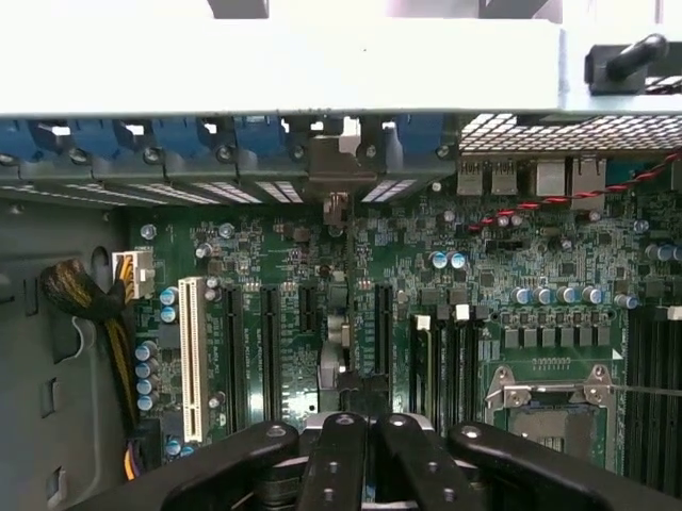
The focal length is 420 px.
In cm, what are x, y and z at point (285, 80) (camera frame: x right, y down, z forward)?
(-1.0, -3.2, 7.5)

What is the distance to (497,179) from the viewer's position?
21.1 cm

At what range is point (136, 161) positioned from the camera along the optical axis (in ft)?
0.38

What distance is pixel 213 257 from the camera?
224 mm

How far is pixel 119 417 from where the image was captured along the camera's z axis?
221mm

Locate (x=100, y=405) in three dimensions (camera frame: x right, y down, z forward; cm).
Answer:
(-11.8, 7.1, 20.5)

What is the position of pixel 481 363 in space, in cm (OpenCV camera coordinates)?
(7.8, 5.7, 23.2)

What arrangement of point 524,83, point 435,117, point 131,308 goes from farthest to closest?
1. point 131,308
2. point 435,117
3. point 524,83

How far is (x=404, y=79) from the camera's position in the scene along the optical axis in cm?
7.6

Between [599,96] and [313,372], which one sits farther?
[313,372]

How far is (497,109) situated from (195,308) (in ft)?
0.58

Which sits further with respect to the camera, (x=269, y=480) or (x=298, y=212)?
(x=298, y=212)

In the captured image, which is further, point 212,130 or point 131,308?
point 131,308

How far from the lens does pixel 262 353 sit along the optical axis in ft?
0.74

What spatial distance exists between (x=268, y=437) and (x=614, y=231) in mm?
222

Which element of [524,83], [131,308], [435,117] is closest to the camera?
[524,83]

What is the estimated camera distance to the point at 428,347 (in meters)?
0.20

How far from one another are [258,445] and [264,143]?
73 millimetres

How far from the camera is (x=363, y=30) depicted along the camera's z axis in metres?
0.07

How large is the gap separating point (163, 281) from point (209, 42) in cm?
17.3

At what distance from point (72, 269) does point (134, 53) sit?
11.6 centimetres

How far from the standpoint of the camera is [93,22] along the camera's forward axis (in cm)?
7.3

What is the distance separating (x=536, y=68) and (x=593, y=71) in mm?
11
